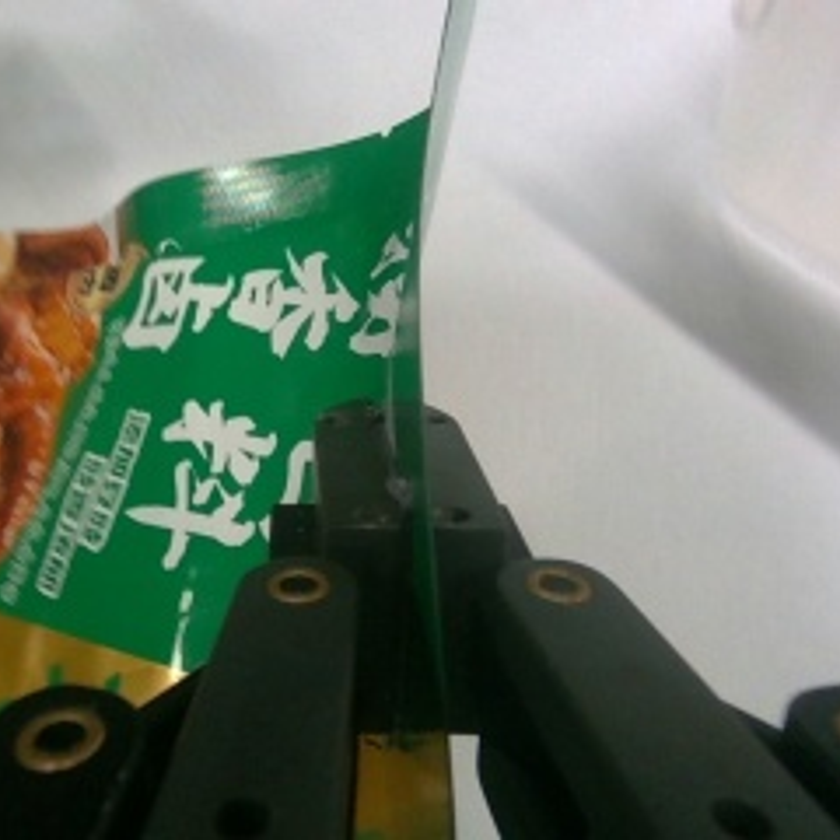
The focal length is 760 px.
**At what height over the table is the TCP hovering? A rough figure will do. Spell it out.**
Seven centimetres.

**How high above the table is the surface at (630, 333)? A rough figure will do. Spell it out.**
Zero centimetres.

